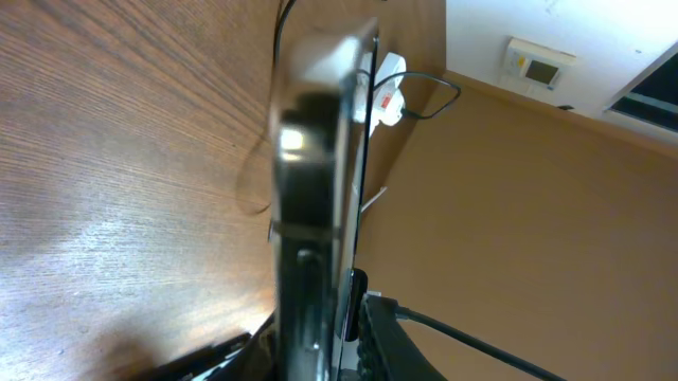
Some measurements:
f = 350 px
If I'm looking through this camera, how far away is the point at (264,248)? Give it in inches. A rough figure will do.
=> 20 inches
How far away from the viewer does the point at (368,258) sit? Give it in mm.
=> 914 millimetres
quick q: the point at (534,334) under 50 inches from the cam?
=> yes
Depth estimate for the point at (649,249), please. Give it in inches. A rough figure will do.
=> 29 inches
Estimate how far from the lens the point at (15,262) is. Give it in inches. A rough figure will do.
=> 9 inches
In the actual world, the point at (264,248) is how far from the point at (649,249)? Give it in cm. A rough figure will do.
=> 82 centimetres
